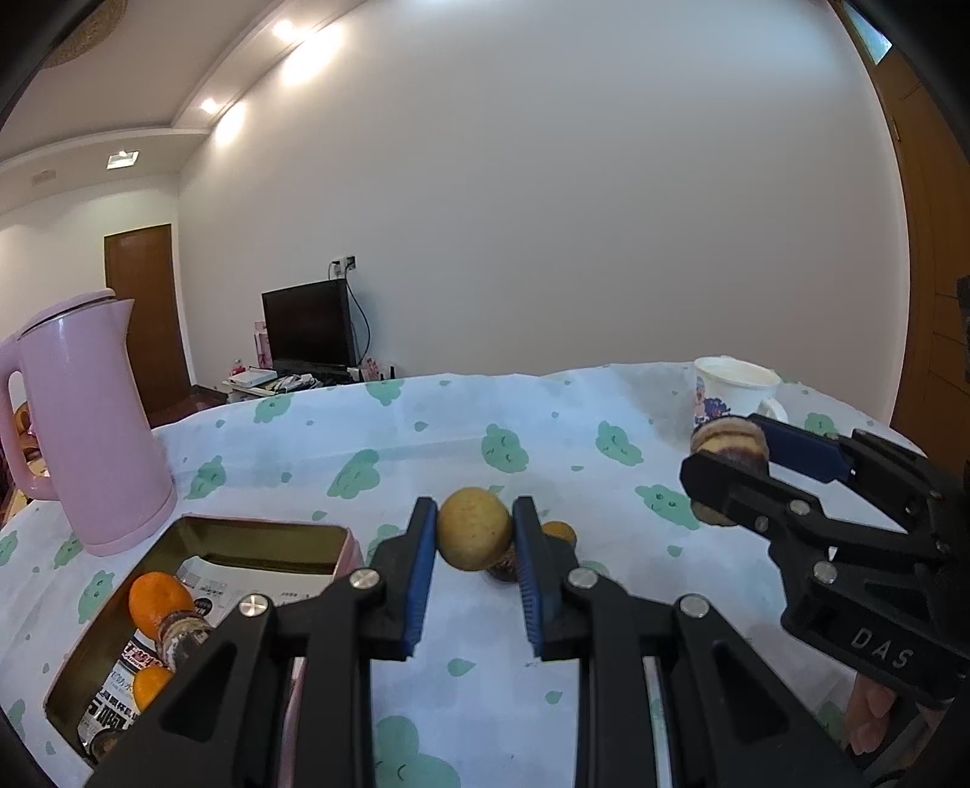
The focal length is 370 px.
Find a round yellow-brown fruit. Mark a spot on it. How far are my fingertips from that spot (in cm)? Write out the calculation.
Where the fingertips would meet: at (474, 511), depth ≈ 13.1 cm
Round yellow-brown fruit: at (473, 518), depth ≈ 10.6 cm
Forward = object depth - fingertip depth = 10.6 - 13.1 = -2.5 cm
Right of the fingertips ≈ 0.0 cm
Down from the fingertips ≈ -0.5 cm
Distance = √(forward² + right² + down²) = √((-2.5)² + 0.0² + (-0.5)²) = 2.5 cm
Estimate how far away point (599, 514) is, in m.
0.27
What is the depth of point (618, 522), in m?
0.26
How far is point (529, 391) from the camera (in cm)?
40.2
